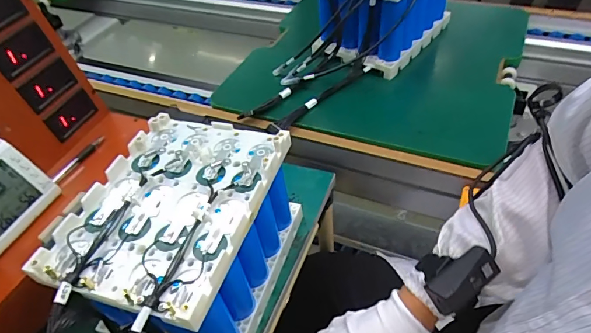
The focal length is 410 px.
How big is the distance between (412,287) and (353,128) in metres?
0.398

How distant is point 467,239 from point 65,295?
0.379m

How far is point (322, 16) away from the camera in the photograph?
2.474ft

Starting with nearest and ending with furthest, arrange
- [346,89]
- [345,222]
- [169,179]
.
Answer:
[169,179] < [346,89] < [345,222]

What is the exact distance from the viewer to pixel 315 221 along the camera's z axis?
23.39 inches

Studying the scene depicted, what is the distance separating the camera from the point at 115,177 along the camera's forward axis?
0.455 meters

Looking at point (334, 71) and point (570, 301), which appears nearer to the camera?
point (570, 301)

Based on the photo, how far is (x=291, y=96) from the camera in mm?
734

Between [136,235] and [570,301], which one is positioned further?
[136,235]

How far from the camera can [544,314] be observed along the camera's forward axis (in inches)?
9.98

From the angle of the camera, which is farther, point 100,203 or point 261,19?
point 261,19

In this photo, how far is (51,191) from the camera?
0.520 m

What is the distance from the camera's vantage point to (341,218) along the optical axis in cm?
103.2

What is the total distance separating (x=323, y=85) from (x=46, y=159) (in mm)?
456

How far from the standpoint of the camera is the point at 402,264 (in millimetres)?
621

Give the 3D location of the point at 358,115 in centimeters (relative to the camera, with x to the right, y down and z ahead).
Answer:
(11.6, -9.2, 74.9)

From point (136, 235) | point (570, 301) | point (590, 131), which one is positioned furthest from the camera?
point (136, 235)

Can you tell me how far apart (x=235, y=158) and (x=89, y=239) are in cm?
16.9

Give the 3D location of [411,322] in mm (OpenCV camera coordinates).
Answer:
(116, 156, 394)

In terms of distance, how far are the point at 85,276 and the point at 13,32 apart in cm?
33.7

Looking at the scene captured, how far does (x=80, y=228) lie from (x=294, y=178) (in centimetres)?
31.5

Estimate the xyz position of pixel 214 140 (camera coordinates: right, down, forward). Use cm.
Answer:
(-9.5, -3.0, 48.5)

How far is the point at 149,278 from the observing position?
14.02 inches
